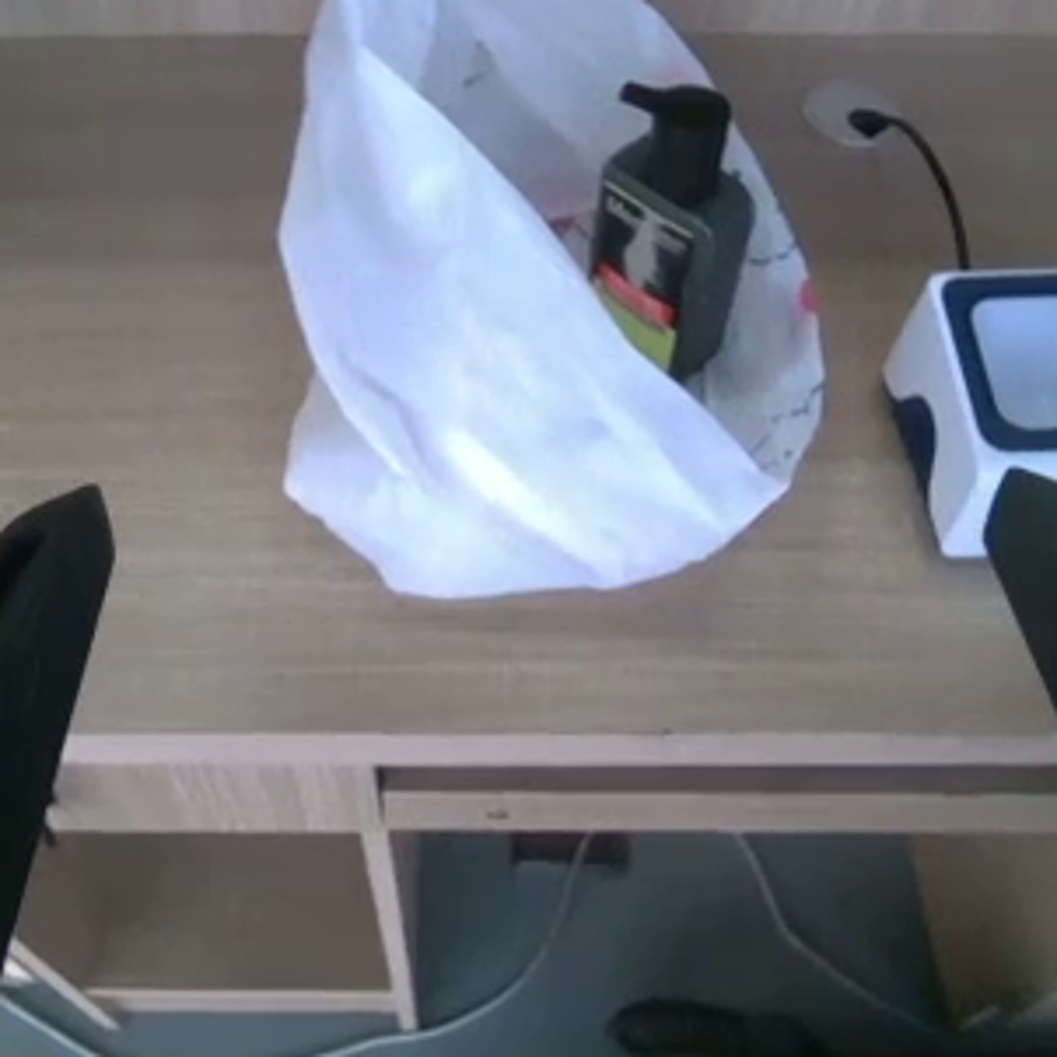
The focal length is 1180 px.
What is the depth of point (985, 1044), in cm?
99.3
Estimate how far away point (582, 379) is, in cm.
40.5
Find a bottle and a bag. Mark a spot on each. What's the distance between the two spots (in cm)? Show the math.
Bottle: pixel (673, 218), depth ~ 45.6 cm
Bag: pixel (512, 460), depth ~ 42.2 cm
Difference in the image plane ~ 11.8 cm
Depth difference = 45.6 - 42.2 = 3.4 cm
Distance = sqrt(difference in the image plane**2 + depth difference**2) = sqrt(11.8**2 + 3.4**2) = 12.3 cm
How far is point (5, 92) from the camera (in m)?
0.648
